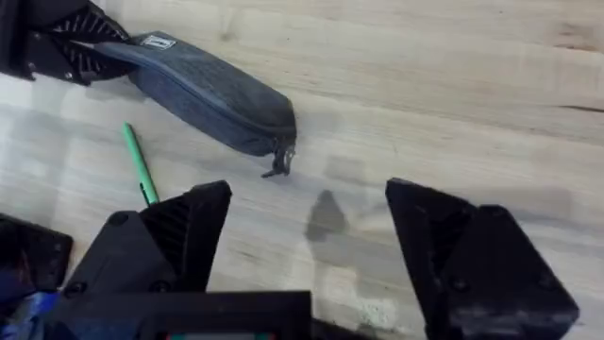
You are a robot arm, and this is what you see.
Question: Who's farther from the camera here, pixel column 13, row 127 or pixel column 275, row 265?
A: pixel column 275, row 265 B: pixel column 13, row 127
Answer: B

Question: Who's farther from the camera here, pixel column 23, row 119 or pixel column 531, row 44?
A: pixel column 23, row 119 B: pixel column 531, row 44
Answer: A

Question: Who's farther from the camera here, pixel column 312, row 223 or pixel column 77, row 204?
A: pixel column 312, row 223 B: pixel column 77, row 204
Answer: B

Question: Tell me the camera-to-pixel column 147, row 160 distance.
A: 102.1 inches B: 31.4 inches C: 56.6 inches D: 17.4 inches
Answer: D

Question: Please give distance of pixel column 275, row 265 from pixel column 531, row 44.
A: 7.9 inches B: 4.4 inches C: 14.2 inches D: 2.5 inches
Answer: C

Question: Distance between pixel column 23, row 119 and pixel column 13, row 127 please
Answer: 0.8 inches

